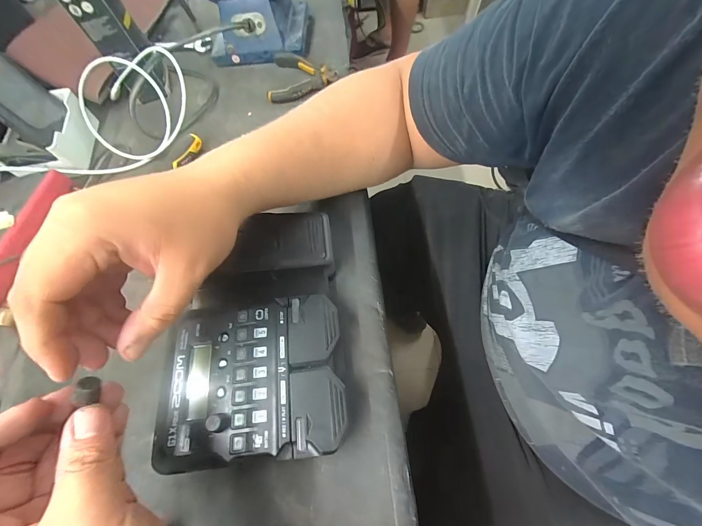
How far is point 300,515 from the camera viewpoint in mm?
237

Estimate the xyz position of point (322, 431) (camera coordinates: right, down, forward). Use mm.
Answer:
(-21, 127, 232)

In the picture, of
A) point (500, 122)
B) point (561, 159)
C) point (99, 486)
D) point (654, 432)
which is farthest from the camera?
point (500, 122)

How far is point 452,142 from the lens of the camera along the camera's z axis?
30.4cm

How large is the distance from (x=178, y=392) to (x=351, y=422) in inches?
5.63

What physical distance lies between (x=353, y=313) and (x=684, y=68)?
0.858 feet

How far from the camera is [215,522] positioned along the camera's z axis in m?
0.238

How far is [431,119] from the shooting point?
295 mm

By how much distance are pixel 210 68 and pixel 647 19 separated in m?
0.528

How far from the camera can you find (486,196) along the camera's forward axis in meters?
0.515

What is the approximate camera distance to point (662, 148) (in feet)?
0.561

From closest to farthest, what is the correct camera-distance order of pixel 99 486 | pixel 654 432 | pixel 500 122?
1. pixel 99 486
2. pixel 654 432
3. pixel 500 122

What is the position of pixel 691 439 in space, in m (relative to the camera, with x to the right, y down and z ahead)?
(0.186, 0.096, 0.168)

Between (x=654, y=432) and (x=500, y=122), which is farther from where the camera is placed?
(x=500, y=122)

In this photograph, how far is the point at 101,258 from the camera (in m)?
0.160

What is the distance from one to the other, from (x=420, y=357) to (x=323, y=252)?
836 mm

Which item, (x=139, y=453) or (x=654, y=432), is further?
(x=139, y=453)

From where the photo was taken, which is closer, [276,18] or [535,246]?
[535,246]

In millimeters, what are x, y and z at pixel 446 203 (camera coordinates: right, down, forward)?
(161, -100, 519)

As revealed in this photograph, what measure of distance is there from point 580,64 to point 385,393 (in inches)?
10.59

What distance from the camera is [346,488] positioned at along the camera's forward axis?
24.4 centimetres

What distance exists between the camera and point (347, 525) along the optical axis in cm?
23.3

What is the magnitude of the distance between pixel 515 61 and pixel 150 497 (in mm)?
431
